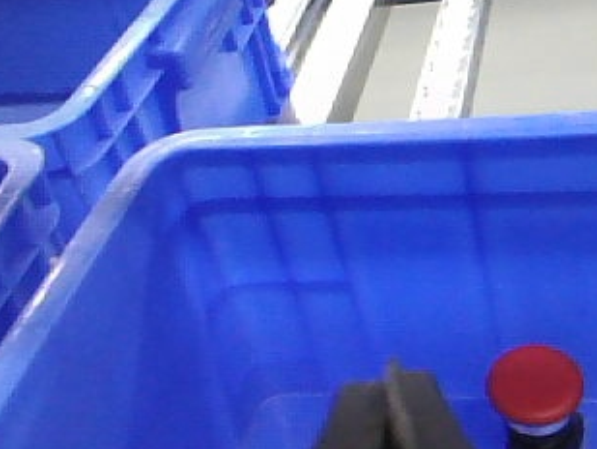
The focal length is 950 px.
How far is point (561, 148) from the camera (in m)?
0.372
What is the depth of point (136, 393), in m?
0.381
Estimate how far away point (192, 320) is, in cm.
43.4
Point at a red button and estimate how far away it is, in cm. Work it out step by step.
Location: (536, 384)
Endpoints: (487, 385), (582, 385)
Size in the image = 582 - 487 = 95 px
Physical size ≈ 3.7 cm
Distance from the camera = focal length · physical size / size in the image = 950 · 3.7 / 95 = 37.0 cm
